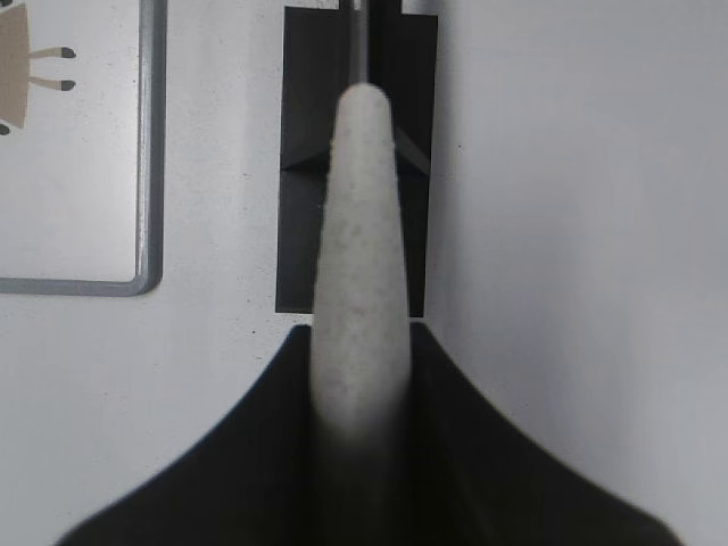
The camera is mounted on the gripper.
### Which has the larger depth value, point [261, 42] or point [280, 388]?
point [261, 42]

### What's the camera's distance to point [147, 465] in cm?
30.1

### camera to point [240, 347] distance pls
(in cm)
29.9

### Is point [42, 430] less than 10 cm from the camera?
no

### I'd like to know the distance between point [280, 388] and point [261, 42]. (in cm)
23.7

